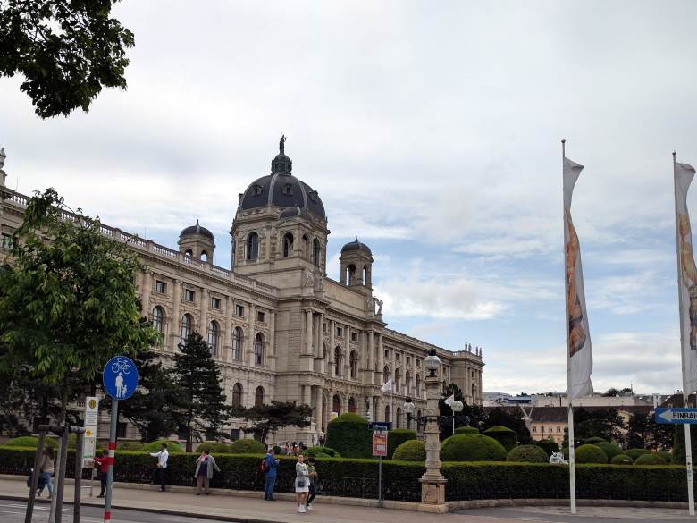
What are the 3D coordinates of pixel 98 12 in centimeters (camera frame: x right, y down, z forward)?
(-412, -411, 1248)

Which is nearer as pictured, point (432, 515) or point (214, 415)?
point (432, 515)

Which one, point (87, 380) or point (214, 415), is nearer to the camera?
point (87, 380)

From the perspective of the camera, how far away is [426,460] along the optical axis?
23.9 m

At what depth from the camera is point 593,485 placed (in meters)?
28.5

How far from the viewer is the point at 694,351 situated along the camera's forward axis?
23.6 meters

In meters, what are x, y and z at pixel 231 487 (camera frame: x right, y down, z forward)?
(-4.18, 8.10, 27.34)

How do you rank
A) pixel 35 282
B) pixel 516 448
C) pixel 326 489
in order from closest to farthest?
pixel 35 282
pixel 326 489
pixel 516 448

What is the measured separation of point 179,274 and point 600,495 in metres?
47.7

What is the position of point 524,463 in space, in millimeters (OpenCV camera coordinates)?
(6276, 7201, 27666)

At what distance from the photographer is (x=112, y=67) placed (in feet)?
43.4

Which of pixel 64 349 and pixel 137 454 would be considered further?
pixel 137 454

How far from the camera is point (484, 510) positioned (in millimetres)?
24938

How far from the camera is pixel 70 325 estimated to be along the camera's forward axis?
14.8m

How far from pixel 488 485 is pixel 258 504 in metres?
7.87

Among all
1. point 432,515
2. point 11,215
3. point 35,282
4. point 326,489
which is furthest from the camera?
point 11,215

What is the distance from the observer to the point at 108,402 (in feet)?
162

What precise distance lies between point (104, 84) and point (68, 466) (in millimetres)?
21307

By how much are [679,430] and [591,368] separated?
8917mm

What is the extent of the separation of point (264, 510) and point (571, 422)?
1026 centimetres

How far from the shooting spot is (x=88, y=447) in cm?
1561

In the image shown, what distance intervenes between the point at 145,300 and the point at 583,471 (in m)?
43.4

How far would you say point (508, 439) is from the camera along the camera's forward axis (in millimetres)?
47796
